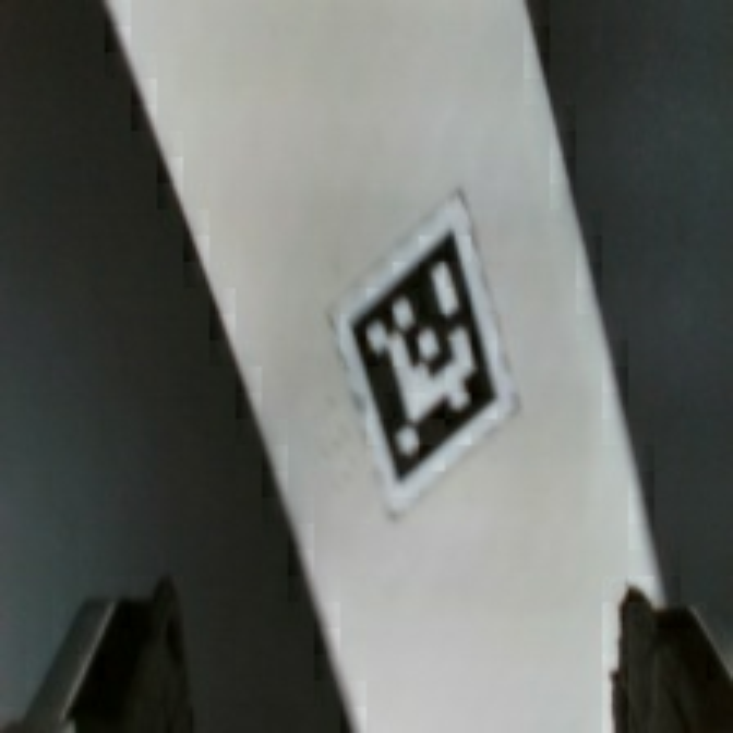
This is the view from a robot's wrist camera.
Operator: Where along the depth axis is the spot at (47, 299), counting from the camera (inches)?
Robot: 5 inches
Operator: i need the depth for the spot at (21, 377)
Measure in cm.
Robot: 12 centimeters
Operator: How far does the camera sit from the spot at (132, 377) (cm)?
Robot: 12 centimeters
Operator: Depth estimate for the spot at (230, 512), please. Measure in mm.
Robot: 126 millimeters
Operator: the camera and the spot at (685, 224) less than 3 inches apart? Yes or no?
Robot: no
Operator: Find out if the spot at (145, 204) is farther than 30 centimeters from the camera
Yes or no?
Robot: no
